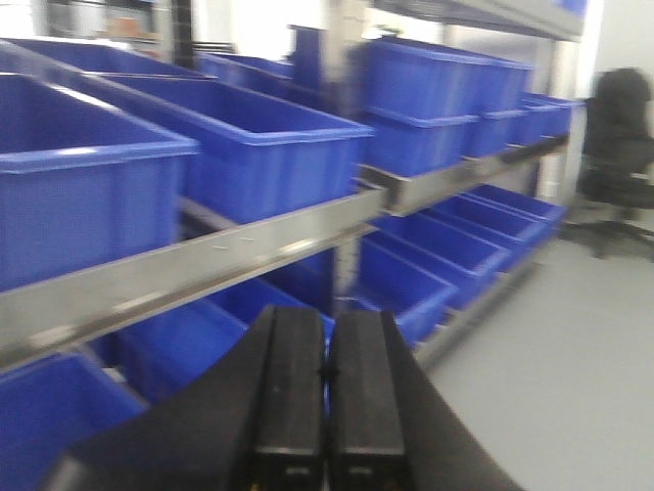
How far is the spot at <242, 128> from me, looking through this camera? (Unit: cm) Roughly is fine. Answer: 120 cm
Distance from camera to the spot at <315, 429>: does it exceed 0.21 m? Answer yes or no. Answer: No
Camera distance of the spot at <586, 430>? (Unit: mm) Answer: 1510 mm
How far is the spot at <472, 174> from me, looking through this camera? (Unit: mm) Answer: 1613 mm
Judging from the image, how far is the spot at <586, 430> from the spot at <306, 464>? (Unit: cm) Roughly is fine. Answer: 175 cm
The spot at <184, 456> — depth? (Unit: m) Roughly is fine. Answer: 0.06 m
